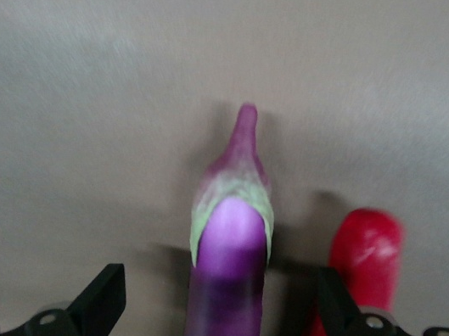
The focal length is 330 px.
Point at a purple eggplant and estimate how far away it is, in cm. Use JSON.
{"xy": [232, 215], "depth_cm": 13.1}
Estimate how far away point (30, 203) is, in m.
0.167
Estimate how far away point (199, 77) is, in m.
0.157
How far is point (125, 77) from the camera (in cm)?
15.7
